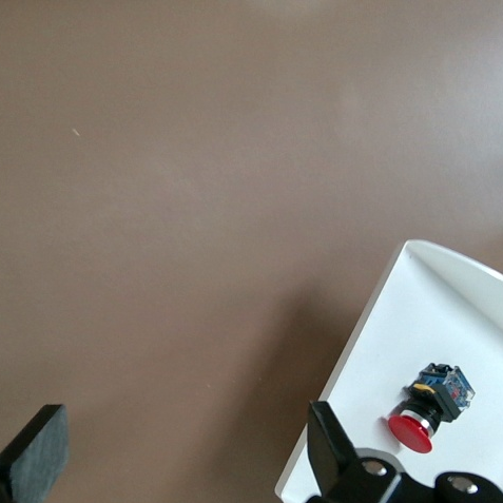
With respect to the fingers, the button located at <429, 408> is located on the right.
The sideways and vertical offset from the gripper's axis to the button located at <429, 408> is 19.4 centimetres to the right and 8.3 centimetres down.
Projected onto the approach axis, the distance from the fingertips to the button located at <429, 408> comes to 17.7 centimetres.
